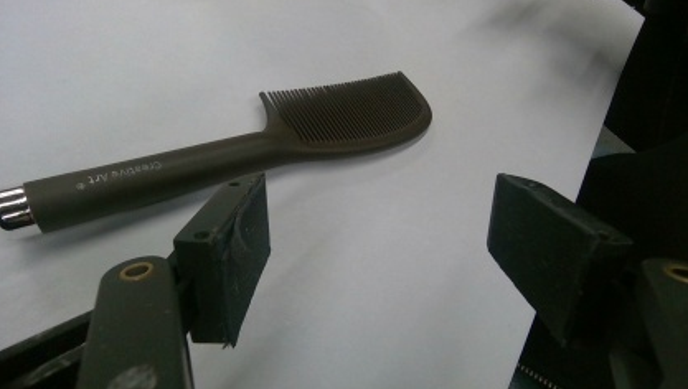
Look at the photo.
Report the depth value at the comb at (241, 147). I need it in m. 0.163 metres
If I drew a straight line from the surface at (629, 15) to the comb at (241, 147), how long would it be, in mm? 508 millimetres
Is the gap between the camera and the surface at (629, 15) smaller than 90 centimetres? yes
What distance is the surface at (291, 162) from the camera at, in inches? 7.0 inches
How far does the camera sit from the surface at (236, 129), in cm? 18.3 centimetres
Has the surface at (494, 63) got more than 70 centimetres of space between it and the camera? no
